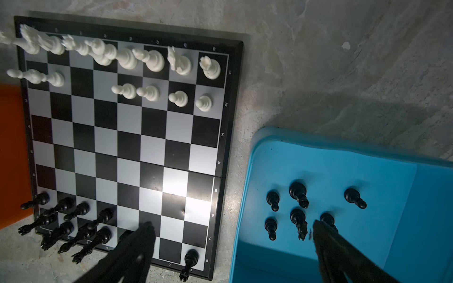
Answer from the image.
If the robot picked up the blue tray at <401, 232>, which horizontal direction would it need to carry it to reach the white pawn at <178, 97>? left
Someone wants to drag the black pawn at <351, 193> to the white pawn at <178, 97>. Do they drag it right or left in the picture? left
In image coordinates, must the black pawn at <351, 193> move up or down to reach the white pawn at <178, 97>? up
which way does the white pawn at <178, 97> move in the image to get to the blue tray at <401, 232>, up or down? down
